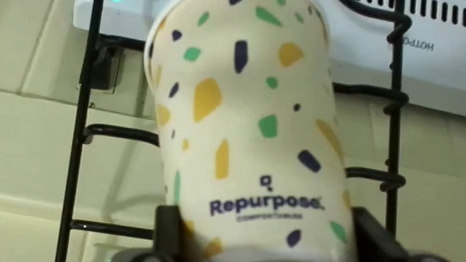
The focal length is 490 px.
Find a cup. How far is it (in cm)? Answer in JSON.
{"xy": [236, 62], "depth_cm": 16.5}
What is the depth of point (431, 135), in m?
0.469
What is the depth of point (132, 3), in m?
0.420
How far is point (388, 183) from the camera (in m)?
0.332
